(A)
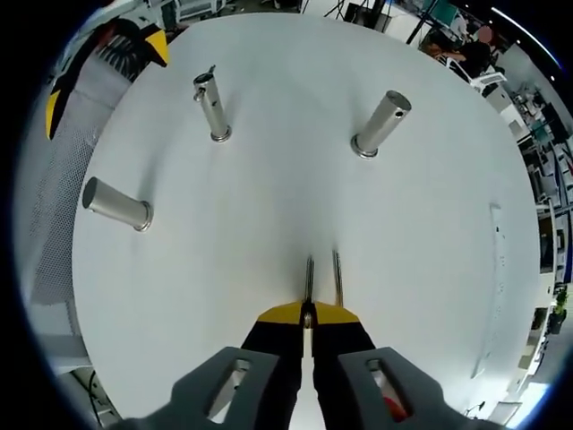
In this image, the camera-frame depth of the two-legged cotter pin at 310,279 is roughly 4.9 in.
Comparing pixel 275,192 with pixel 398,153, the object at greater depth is pixel 398,153.
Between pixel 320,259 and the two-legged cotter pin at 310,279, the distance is 0.6 in.
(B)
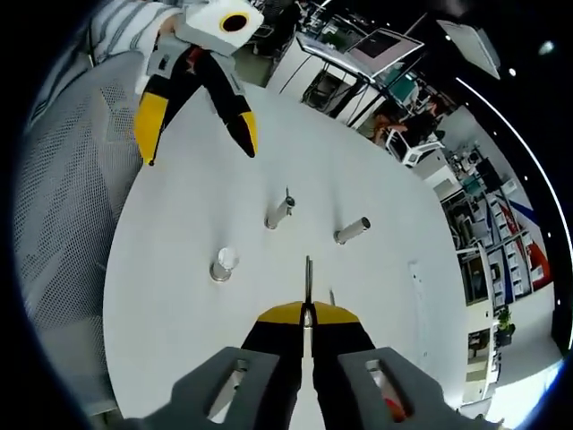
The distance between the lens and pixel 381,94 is 52.1 in.
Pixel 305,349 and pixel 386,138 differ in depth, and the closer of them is pixel 305,349.
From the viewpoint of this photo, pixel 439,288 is 18.0 in away.
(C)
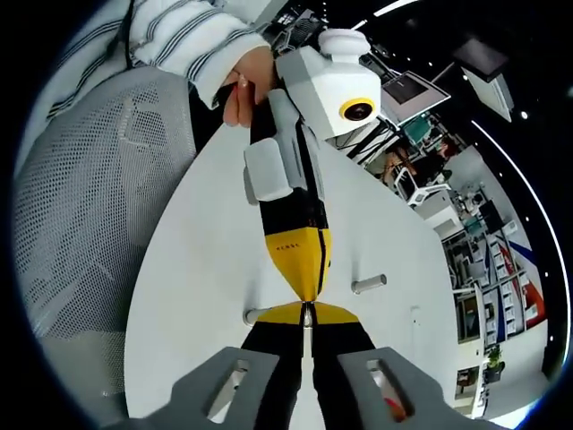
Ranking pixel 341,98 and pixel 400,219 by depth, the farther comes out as pixel 400,219.
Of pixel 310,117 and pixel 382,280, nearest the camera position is pixel 310,117.
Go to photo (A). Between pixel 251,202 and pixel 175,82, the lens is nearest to pixel 251,202.
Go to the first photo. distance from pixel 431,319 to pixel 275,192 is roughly 7.3 in
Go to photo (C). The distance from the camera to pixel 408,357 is 12.4 in.
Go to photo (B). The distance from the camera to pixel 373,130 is 71.3 in.
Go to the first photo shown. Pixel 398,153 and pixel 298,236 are 5.0 in apart.
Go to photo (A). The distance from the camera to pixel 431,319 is 5.1 in.
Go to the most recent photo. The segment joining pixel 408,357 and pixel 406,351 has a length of 0.9 in.
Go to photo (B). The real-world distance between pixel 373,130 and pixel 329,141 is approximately 68.6 in.
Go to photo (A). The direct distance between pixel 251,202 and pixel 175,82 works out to 7.8 in.
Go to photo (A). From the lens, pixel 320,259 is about 5.1 in away.
